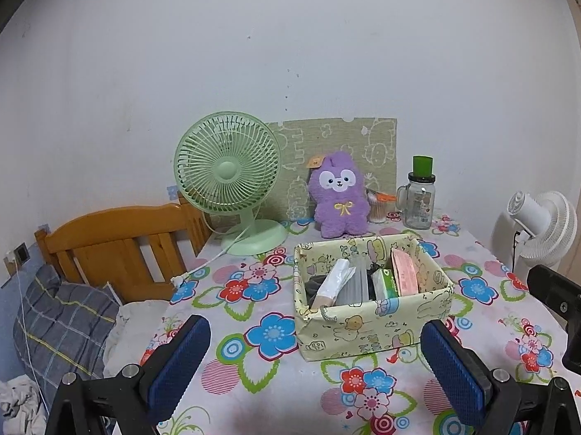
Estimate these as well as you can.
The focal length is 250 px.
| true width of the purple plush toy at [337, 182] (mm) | 128 |
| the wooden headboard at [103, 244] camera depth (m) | 0.690 |
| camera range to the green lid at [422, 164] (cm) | 56.3 |
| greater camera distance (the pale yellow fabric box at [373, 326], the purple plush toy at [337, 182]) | purple plush toy |
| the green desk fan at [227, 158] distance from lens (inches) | 17.1 |
